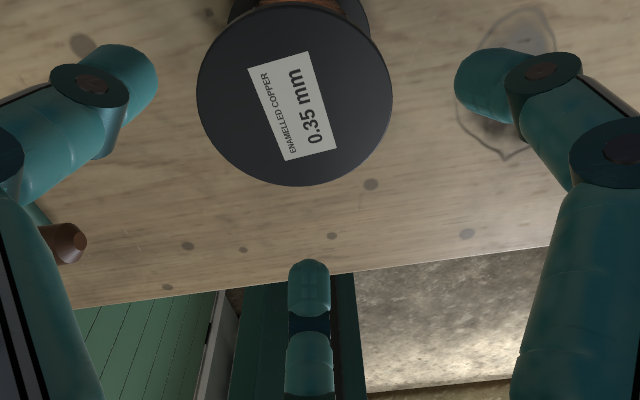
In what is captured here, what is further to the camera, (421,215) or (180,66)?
(421,215)

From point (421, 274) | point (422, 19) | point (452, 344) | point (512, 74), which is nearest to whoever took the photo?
point (512, 74)

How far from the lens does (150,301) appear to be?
3.978ft

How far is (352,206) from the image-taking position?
303mm

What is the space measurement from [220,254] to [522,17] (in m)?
0.270

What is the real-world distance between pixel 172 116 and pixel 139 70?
5.90 inches

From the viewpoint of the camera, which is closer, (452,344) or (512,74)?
(512,74)

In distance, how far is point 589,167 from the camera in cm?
7.1

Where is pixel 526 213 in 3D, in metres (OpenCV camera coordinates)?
(0.162, 0.011, 0.311)

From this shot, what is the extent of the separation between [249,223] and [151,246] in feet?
0.284

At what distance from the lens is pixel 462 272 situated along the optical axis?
1.759m

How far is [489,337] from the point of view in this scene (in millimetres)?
2110

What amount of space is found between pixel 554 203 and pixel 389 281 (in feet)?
5.028

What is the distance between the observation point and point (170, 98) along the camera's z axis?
24.3 cm

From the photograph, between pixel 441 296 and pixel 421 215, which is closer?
pixel 421 215

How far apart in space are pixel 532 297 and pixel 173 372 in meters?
1.609

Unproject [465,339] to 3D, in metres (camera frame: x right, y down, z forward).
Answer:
(0.777, 0.745, 2.117)

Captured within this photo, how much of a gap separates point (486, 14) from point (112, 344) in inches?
43.82

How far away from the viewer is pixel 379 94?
0.521 ft

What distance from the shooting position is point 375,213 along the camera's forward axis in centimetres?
30.8

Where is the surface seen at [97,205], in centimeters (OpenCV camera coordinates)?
(-16.6, 0.4, 29.6)

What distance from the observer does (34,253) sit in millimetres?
60

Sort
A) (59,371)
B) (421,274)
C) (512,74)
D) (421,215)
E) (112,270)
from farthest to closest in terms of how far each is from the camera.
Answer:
(421,274) → (112,270) → (421,215) → (512,74) → (59,371)
